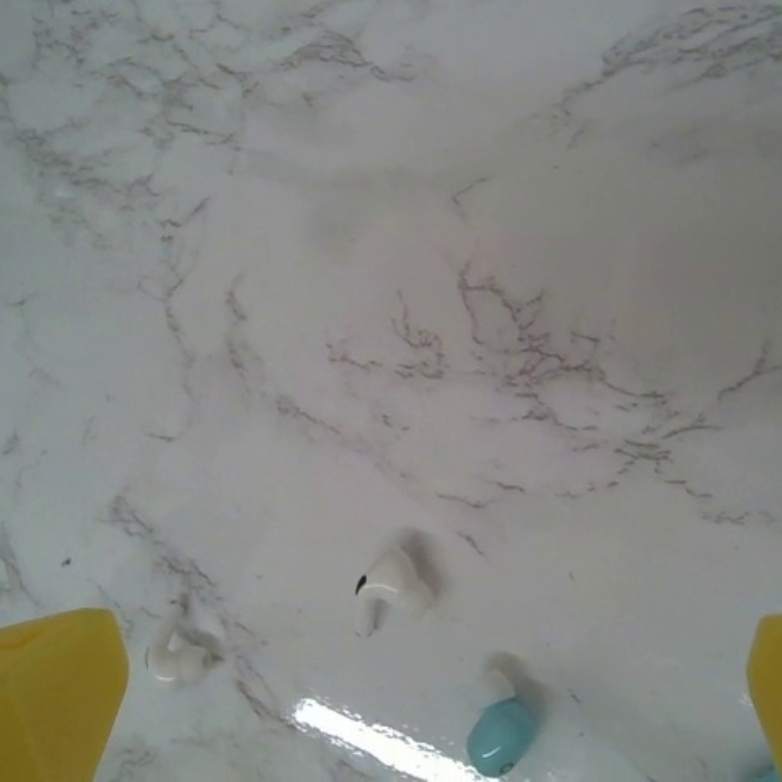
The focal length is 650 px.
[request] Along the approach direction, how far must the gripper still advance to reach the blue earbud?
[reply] 5.0 cm
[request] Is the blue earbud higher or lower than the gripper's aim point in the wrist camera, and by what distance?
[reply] 9.0 cm down
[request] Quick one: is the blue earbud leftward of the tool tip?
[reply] nope
